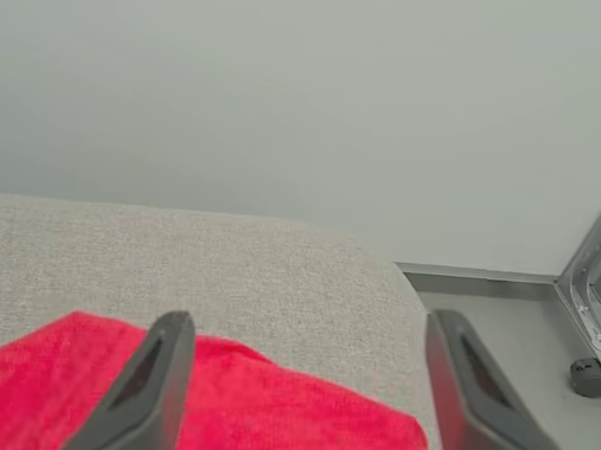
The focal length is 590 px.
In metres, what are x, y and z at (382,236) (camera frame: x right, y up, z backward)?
(0.123, -0.019, -0.900)

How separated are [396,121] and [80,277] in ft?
1.704

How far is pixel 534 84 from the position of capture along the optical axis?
0.770 m

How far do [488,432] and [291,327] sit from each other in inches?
11.70

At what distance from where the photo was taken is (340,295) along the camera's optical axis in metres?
0.413

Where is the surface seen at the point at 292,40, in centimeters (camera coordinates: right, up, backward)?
(-1.1, 21.0, -69.5)

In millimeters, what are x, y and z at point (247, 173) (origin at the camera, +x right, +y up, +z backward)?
(-73, 68, -802)

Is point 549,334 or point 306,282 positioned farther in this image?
point 549,334

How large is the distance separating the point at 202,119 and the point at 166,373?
26.76 inches

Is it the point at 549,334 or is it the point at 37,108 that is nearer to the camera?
the point at 37,108

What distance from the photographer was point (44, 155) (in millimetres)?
747

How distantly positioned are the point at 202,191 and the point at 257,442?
23.11 inches

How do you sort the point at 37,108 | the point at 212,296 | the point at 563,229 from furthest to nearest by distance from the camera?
the point at 563,229
the point at 37,108
the point at 212,296

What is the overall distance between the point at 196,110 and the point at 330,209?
0.788 feet

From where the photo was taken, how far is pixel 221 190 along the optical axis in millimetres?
812

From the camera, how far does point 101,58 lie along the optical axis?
679 millimetres

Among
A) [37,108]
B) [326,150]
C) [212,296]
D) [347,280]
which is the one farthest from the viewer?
[326,150]

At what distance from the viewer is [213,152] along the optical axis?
77.5 cm

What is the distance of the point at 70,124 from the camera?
2.382 feet

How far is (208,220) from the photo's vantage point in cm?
45.2

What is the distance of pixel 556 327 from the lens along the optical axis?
1000 mm

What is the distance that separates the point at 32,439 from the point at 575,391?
87.5 cm

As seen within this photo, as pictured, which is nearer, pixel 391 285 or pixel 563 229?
pixel 391 285
